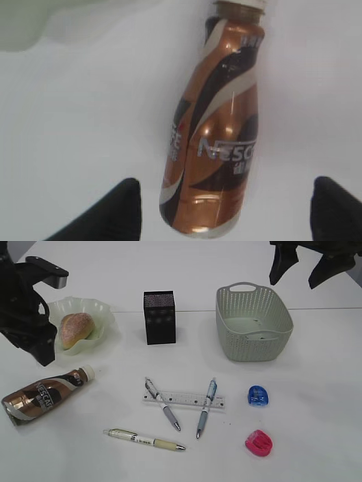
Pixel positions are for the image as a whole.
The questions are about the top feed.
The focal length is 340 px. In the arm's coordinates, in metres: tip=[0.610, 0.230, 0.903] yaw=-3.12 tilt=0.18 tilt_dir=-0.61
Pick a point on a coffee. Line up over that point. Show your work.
Coffee: pixel (213, 106)
Going straight down, the gripper lands at: (244, 128)
Gap right in the image ≈ -0.019 m
Gap up in the image ≈ 0.013 m
Image right, in the arm's axes = (cos(yaw), sin(yaw)) = (cos(-3.12), sin(-3.12)) = (-1.000, -0.022)
Image up, in the arm's axes = (-sin(yaw), cos(yaw)) = (0.022, -1.000)
Move = gap right × image right + gap up × image up = -0.019 × (-1.000, -0.022) + 0.013 × (0.022, -1.000) = (0.019, -0.013) m
Goal = tip + move = (0.610, 0.230) + (0.019, -0.013) = (0.629, 0.217) m
Distance to move = √(0.019² + (-0.013)²) = 0.023 m
Lined up already (within 0.02 m)? 0.023 ≥ 0.02, so no
